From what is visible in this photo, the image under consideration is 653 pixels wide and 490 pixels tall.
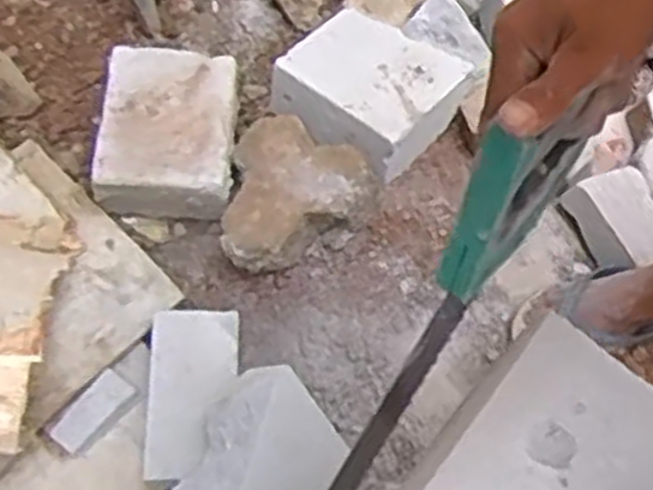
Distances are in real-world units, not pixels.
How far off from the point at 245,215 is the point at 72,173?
25.4cm

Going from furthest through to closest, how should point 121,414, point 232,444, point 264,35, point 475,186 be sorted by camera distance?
point 264,35 → point 121,414 → point 232,444 → point 475,186

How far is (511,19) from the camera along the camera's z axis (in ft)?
1.466

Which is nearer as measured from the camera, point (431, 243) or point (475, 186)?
point (475, 186)

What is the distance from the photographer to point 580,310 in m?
1.072

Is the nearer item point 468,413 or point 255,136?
point 468,413

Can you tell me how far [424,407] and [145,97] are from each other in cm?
52.5

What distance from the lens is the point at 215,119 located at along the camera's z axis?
3.898 feet

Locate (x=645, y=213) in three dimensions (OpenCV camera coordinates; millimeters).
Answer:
(431, -43, 1220)

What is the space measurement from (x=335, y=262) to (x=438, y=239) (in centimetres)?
13.4

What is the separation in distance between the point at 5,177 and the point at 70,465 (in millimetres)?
366

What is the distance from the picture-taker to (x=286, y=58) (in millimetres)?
1221

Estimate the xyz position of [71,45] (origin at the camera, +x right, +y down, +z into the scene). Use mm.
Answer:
(-358, -282, 1322)

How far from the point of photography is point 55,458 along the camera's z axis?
1.079 metres

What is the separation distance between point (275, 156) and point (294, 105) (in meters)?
0.086

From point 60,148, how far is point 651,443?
99.8cm

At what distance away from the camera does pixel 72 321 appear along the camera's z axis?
1.095 m

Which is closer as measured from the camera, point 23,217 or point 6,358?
point 6,358

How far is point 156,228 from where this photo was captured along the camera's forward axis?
1.231 meters

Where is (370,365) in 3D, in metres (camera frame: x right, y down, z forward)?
(0.052, 0.142, 1.095)

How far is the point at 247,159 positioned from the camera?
1200 mm

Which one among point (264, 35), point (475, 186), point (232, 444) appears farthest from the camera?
point (264, 35)

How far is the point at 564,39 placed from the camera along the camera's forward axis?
415 mm
